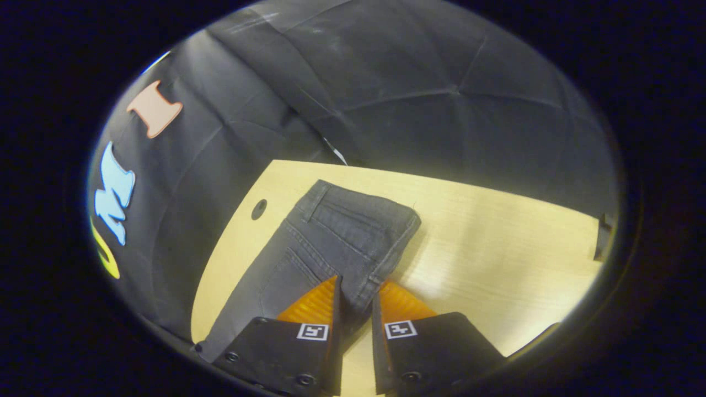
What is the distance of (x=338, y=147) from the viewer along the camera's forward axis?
597 millimetres

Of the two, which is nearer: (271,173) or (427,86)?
(427,86)

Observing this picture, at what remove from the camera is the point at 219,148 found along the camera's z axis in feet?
1.411

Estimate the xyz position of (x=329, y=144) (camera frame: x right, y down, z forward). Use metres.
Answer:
(-0.095, -0.256, 0.643)

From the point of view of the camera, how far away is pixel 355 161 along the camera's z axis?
63.2 cm

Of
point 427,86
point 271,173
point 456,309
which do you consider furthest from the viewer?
point 271,173

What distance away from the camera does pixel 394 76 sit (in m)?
0.274

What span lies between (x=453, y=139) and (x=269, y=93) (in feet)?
1.892

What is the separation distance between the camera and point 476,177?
0.443 metres

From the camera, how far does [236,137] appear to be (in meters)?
0.459

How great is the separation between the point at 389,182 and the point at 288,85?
455 mm

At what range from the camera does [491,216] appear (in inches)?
4.54

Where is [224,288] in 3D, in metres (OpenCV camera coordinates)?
(-0.268, 0.200, 0.250)

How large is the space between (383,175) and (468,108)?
11.83 inches

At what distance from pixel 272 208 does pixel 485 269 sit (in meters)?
0.317

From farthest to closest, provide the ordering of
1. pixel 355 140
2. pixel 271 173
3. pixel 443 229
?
pixel 355 140, pixel 271 173, pixel 443 229

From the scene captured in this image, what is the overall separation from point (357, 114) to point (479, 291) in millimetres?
474

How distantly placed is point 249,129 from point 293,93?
205 millimetres

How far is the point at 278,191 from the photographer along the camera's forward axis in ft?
1.030

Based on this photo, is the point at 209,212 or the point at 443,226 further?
the point at 209,212

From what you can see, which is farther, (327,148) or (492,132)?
(327,148)

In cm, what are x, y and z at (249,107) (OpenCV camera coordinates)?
(-34.2, -35.6, 42.4)

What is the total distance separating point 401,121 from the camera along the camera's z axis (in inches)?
15.08
